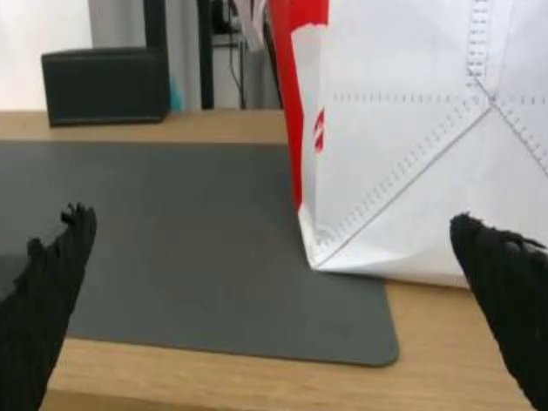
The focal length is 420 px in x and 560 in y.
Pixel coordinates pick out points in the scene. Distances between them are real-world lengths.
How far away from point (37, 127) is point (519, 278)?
795 millimetres

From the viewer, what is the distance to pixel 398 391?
0.232m

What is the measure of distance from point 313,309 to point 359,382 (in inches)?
2.22

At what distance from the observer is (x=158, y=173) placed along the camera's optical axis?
50.9 centimetres

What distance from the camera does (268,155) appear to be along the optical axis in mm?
566

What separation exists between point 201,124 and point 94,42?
1.032 ft

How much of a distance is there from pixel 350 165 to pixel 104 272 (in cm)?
19.5

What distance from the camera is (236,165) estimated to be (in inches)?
21.21

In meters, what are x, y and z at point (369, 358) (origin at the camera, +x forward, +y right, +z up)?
(0.248, 0.054, -0.066)

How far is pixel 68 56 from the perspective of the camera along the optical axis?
27.68 inches

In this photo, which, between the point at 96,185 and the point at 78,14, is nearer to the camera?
the point at 96,185

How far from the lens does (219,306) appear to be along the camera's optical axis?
28.5cm

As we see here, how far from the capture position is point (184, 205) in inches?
16.78

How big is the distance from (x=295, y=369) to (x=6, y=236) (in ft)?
0.958

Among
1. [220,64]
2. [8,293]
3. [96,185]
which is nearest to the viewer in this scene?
[8,293]

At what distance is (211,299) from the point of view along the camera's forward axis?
292 millimetres

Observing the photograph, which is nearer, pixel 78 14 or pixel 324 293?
pixel 324 293

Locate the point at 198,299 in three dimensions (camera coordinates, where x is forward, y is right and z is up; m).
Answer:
(0.292, -0.054, -0.049)

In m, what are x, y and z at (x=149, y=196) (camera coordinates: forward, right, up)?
(0.449, -0.135, 0.007)

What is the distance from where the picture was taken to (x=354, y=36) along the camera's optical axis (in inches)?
10.71

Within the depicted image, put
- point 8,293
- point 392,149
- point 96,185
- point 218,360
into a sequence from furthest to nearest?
point 96,185, point 392,149, point 218,360, point 8,293
